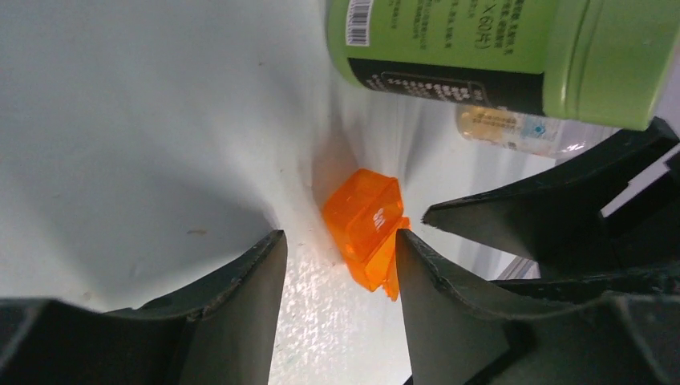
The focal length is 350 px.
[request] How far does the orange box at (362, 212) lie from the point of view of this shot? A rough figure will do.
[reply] 0.15 m.
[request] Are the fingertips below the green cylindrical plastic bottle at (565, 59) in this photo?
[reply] Yes.
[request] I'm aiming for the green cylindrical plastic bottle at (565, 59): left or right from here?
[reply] Right.
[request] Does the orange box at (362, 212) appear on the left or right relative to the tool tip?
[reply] Right.
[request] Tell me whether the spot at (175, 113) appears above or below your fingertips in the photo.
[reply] Above.
